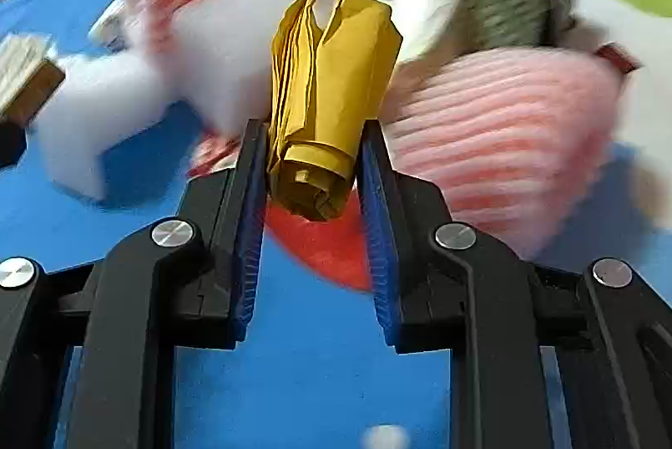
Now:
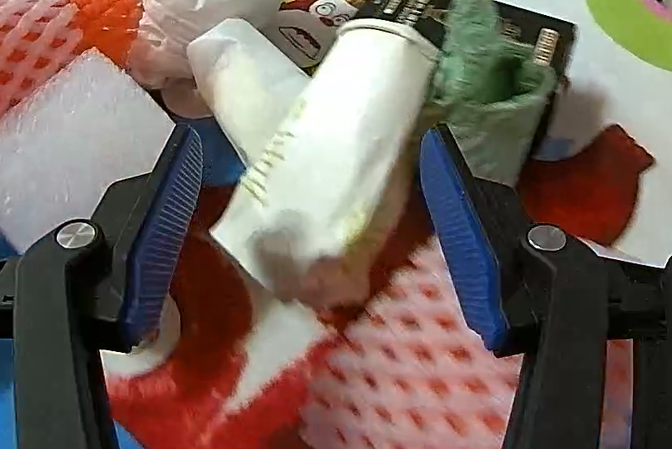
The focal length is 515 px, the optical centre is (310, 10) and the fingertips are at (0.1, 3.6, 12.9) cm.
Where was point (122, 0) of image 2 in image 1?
out of view
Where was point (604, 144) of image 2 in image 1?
[602, 53]
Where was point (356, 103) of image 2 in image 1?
out of view
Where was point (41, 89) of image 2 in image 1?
out of view
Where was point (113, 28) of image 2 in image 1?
out of view
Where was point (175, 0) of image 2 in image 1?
out of view
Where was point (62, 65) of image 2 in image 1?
out of view
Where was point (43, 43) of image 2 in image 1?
out of view
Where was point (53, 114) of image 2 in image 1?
out of view
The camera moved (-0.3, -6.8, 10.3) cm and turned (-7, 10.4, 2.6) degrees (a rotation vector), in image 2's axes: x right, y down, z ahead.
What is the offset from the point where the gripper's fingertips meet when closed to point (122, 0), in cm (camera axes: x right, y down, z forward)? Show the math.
Same point in image 1: out of view, so can't triangulate
Estimated depth ≈ 18.0 cm
Right of the camera ≈ -6.9 cm
Down from the camera ≈ -0.4 cm
From the fingertips = (right, down, depth) − fingertips = (-6.9, -0.4, 18.0) − (0.1, 3.6, 12.9) = (-7.0, -4.0, 5.1) cm
Would closing now pinch that exact spot? no
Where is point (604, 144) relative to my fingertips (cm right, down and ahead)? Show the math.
Same point in image 1: (602, 53)
Lens distortion: too large to triangulate
Estimated depth ≈ 17.9 cm
Right of the camera ≈ 12.0 cm
Down from the camera ≈ 5.4 cm
From the fingertips = (right, down, depth) − fingertips = (12.0, 5.4, 17.9) − (0.1, 3.6, 12.9) = (11.9, 1.8, 5.0) cm
Would closing now pinch that exact spot? no
